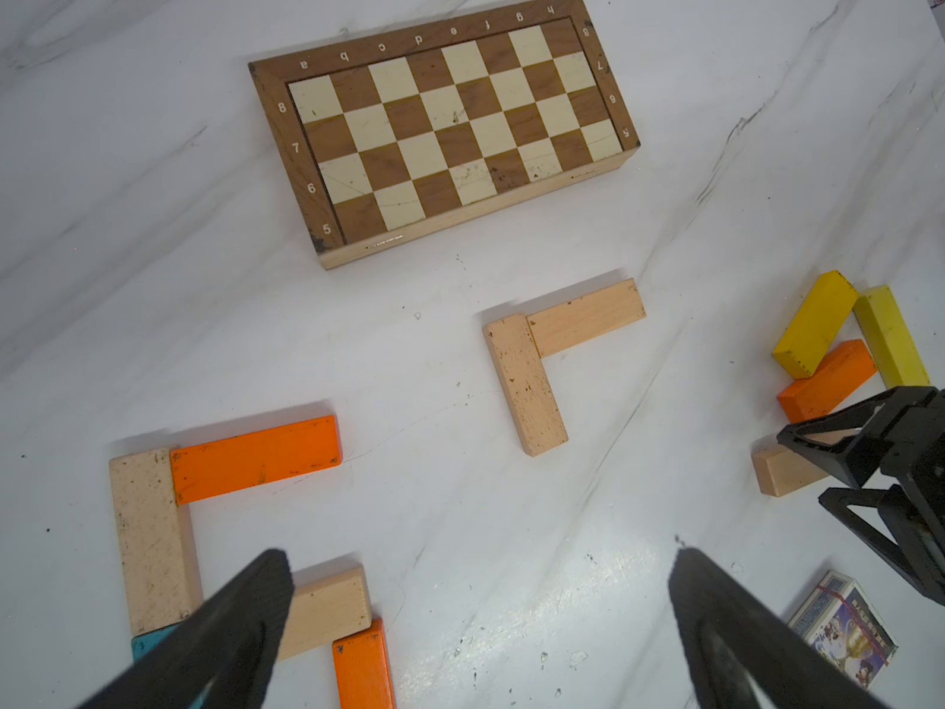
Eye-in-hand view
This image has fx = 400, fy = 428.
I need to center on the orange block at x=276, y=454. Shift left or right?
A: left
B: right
A
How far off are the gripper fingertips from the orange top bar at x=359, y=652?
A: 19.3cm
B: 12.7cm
A
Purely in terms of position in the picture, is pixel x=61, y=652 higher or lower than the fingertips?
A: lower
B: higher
A
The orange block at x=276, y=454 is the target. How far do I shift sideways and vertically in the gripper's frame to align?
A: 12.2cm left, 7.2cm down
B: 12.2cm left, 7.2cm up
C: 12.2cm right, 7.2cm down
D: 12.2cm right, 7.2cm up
A
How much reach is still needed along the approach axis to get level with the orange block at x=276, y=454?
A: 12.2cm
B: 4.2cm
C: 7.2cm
A
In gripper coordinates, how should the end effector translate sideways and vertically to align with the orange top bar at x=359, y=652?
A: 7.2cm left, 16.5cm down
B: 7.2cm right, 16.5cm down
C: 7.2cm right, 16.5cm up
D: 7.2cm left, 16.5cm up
A
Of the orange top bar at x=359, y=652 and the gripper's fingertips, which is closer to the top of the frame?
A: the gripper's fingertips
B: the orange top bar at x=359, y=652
A
